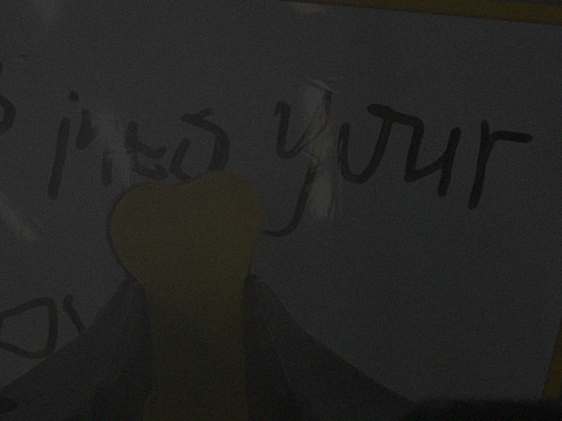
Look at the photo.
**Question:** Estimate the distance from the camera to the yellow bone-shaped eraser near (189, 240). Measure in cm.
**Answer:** Its depth is about 13.5 cm.

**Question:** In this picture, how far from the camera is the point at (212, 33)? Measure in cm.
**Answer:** 19.0 cm from the camera.

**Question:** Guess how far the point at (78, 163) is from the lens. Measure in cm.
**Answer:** I'd say 19.2 cm.

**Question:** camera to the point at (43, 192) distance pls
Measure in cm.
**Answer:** The point at (43, 192) sits about 19.2 cm away.

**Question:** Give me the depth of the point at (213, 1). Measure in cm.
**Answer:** The camera is 18.8 cm from the point at (213, 1).

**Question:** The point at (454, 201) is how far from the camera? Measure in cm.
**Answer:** The point at (454, 201) sits about 21.4 cm away.

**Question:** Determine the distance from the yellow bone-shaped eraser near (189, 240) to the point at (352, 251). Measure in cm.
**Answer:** They're about 9.0 cm apart.

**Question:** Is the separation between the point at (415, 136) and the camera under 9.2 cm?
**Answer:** nope

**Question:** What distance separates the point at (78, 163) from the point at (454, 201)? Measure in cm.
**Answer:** approx 12.9 cm

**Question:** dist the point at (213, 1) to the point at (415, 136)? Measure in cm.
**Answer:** About 8.0 cm.

